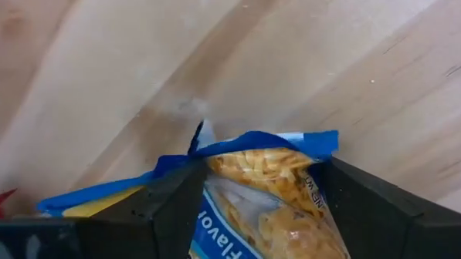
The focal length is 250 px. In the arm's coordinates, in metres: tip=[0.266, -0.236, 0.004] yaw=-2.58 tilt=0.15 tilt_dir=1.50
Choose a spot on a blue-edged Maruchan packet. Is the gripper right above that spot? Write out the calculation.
Blue-edged Maruchan packet: at (265, 220)
Going straight down, the gripper lands at: (264, 166)
Offset right in the picture ≈ 0.001 m
Offset up in the picture ≈ -0.015 m
Picture right, in the arm's axes = (cos(yaw), sin(yaw)) = (cos(-2.58), sin(-2.58)) = (-0.846, -0.533)
Picture up, in the arm's axes = (-sin(yaw), cos(yaw)) = (0.533, -0.846)
Move = offset right × picture right + offset up × picture up = 0.001 × (-0.846, -0.533) + (-0.015) × (0.533, -0.846) = (-0.009, 0.012) m
Target = tip + move = (0.266, -0.236) + (-0.009, 0.012) = (0.257, -0.224) m
Distance to move = √((-0.009)² + 0.012²) = 0.015 m
Lined up (within 0.02 m)? 0.015 < 0.02, so yes
